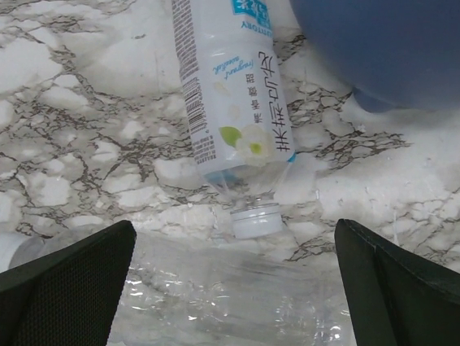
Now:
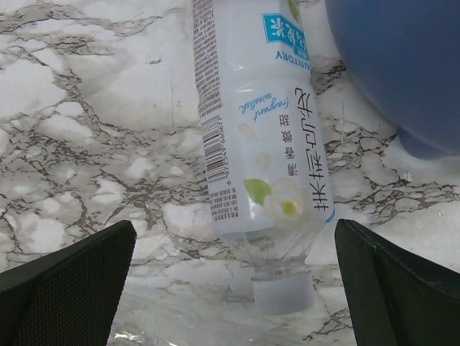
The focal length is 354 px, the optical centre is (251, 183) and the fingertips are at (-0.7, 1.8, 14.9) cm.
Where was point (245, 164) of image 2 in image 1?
[220, 115]
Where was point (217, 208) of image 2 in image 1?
[199, 153]
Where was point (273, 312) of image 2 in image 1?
[251, 244]
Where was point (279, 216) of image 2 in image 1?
[248, 155]
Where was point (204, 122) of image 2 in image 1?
[184, 84]
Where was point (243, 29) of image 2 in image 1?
[213, 4]
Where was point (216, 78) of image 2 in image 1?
[193, 46]
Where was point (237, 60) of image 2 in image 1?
[209, 30]
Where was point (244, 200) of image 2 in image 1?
[220, 144]
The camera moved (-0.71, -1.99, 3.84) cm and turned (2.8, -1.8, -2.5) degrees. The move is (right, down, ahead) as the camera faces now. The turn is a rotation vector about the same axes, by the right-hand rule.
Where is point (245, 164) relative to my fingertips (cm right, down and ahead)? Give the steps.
In image 1: (220, 115)
Lens distortion: small
Corrected for the turn = (220, 115) rotated by (-2.8, 1.8, 2.5) degrees = (234, 132)
Parallax in y = 132 - 164 = -32 px
Pixels from centre = 132 - 183 = -51 px
Depth = (focal length * move down - pixels from centre * move ahead) / parallax = (354 * (-1.99) - (-51) * 3.84) / (-32) = (-704.46 - (-195.84)) / (-32) = -508.62 / (-32) = 15.9 cm
Right of the camera = (x - centre x) * depth / focal length = (245 - 251) * 15.9 / 354 = -0.3 cm
Down from the camera = (y - centre y) * depth / focal length = (164 - 183) * 15.9 / 354 = -0.9 cm
Offset = (right, down, depth) - fingertips = (-0.3, -0.9, 15.9) - (-0.7, 1.8, 14.9) = (0.4, -2.7, 1.0) cm
Between the fingers? no
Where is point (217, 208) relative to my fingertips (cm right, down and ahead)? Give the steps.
In image 1: (199, 153)
Lens distortion: small
Corrected for the turn = (199, 153) rotated by (-2.8, 1.8, 2.5) degrees = (211, 168)
Parallax in y = 168 - 208 = -40 px
Pixels from centre = 168 - 183 = -15 px
Depth = (focal length * move down - pixels from centre * move ahead) / parallax = (354 * (-1.99) - (-15) * 3.84) / (-40) = (-704.46 - (-57.6)) / (-40) = -646.86 / (-40) = 16.2 cm
Right of the camera = (x - centre x) * depth / focal length = (217 - 251) * 16.2 / 354 = -1.6 cm
Down from the camera = (y - centre y) * depth / focal length = (208 - 183) * 16.2 / 354 = 1.1 cm
Offset = (right, down, depth) - fingertips = (-1.6, 1.1, 16.2) - (-0.7, 1.8, 14.9) = (-0.9, -0.7, 1.3) cm
Between the fingers? maybe
